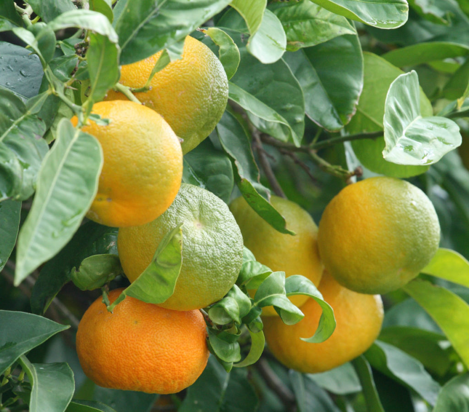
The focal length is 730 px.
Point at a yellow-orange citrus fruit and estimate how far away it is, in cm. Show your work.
Position in the image: (141, 346)
Opposite edges: (76, 337), (208, 354)
Apparent size = √((208 - 76)² + (354 - 337)²) = 133 px
Actual size ≈ 7.5 cm
Depth = focal length · actual size / apparent size = 730 · 7.5 / 133 = 41.2 cm
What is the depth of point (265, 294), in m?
0.426
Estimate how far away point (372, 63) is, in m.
0.605
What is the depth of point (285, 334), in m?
0.571
